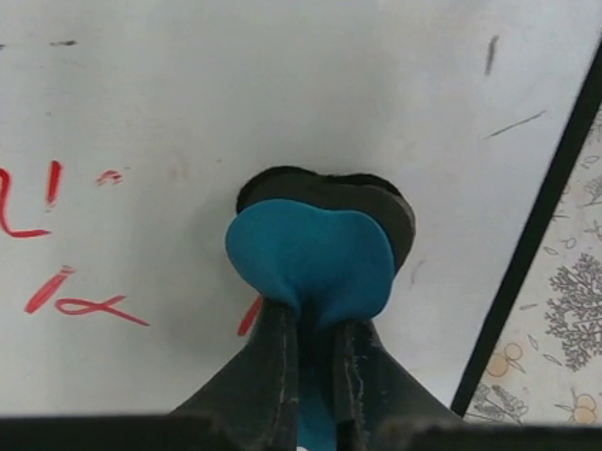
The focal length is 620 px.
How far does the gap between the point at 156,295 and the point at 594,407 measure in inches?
8.72

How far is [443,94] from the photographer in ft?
0.417

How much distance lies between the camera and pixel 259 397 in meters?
0.085

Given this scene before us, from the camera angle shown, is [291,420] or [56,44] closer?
[291,420]

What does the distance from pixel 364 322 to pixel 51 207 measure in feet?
0.242

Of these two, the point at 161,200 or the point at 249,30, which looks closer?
the point at 249,30

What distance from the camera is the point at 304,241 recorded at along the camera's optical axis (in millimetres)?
125

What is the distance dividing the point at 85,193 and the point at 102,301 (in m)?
0.032

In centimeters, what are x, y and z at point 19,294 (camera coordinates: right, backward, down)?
(-6.9, -15.2, 1.7)

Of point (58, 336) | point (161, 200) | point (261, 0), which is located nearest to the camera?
point (261, 0)

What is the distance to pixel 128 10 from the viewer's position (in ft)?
0.376

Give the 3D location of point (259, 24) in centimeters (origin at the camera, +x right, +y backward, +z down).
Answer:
(-0.8, -11.9, -3.8)

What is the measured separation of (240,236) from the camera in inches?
4.95

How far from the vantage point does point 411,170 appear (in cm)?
13.6

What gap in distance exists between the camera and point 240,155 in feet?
0.438

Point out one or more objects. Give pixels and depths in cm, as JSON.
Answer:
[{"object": "board", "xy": [142, 60], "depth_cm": 12.0}, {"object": "blue eraser", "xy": [314, 261], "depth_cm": 12.5}]

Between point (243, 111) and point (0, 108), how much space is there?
1.86 inches

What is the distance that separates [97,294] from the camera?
0.154 m
